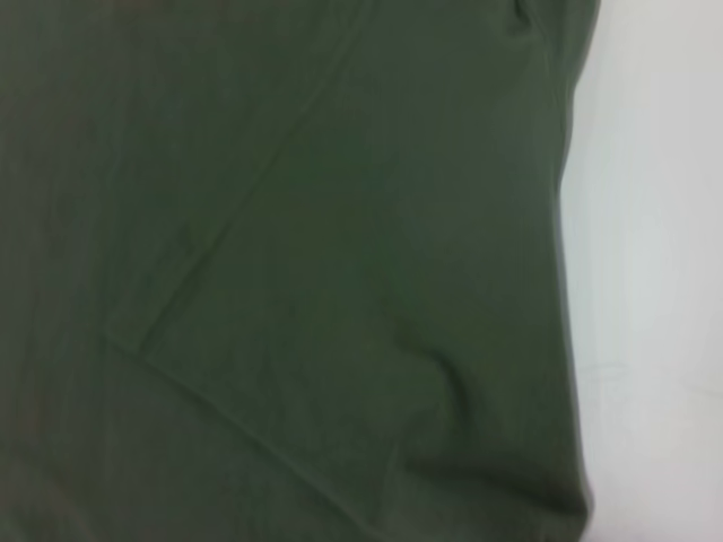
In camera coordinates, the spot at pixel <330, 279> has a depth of 10.1 inches.
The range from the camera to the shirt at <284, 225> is 10.7 inches.
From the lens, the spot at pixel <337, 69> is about 11.2 inches away.
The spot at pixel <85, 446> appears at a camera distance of 10.9 inches.
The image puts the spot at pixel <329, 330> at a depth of 9.9 inches.
